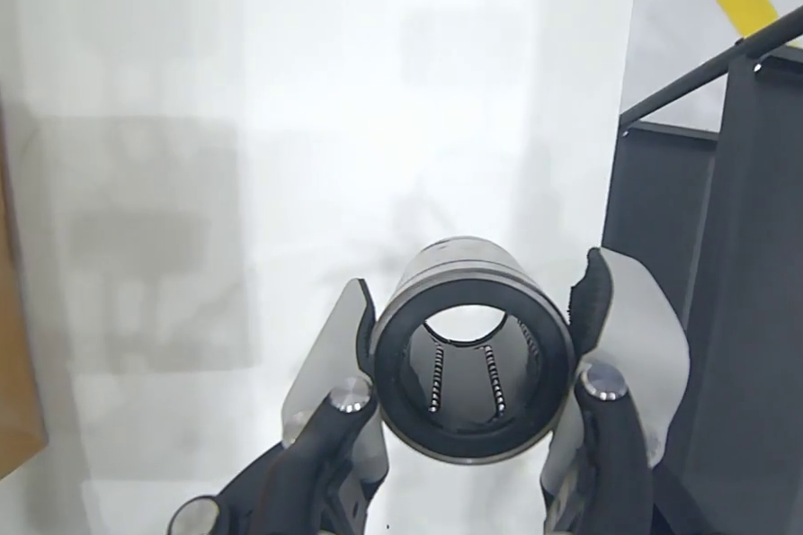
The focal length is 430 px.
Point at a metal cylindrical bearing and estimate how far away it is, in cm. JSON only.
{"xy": [467, 385], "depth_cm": 12.9}
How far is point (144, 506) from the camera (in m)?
0.28
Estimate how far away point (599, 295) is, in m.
0.10
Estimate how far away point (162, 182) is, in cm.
25.0
